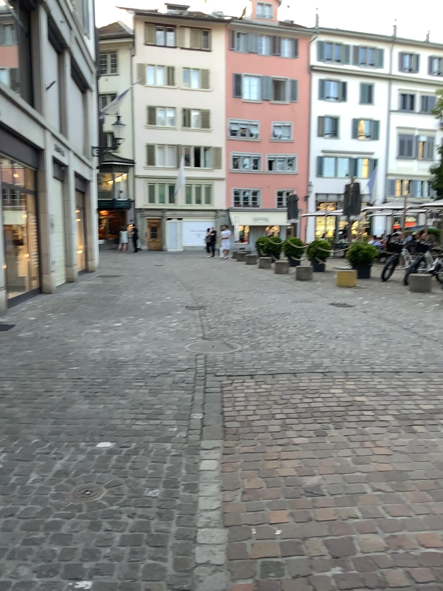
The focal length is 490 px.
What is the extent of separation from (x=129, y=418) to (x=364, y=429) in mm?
1659

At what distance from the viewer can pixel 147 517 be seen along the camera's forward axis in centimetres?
232

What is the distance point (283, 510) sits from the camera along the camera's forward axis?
236 centimetres

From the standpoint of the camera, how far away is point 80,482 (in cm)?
262

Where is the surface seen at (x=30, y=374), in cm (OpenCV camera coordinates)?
(-178, 79, 458)

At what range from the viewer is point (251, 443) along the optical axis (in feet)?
10.3

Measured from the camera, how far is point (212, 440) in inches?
126

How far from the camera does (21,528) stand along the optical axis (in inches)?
87.1

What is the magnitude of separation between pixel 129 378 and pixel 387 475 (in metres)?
2.61

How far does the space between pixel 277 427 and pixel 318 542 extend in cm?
129

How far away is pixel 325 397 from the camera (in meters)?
3.97

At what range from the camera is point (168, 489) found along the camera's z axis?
258 centimetres

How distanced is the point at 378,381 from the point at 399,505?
2.07 m

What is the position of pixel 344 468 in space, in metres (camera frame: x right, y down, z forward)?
(0.69, 1.00, 2.73)

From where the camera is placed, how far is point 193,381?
455 cm

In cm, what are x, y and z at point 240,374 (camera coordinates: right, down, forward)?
(19, 82, 474)

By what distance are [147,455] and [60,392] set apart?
1432 millimetres
